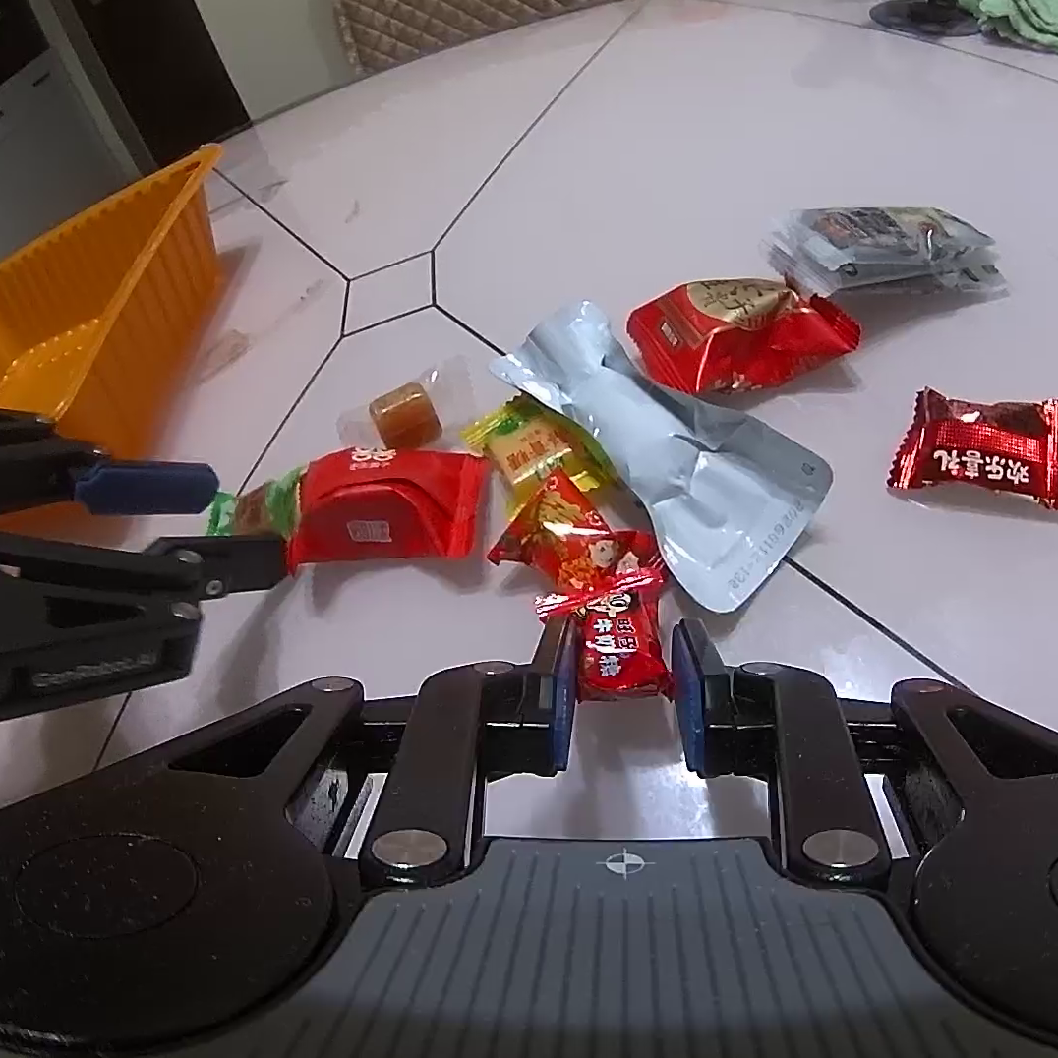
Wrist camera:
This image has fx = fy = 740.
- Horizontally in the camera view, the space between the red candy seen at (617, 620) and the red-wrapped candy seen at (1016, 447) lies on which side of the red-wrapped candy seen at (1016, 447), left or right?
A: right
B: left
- B
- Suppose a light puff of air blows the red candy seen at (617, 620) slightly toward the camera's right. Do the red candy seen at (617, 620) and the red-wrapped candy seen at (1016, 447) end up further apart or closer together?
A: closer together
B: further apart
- A
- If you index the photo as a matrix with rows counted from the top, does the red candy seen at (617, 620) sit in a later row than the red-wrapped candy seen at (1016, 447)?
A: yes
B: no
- A
